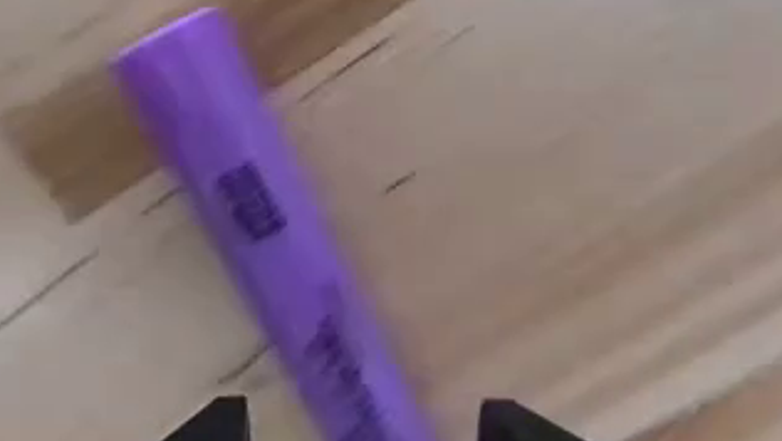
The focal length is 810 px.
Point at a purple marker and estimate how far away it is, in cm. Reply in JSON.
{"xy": [303, 325], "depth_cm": 12.5}
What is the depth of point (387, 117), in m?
0.128
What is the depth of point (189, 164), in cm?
11.8
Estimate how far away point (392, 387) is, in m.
0.132
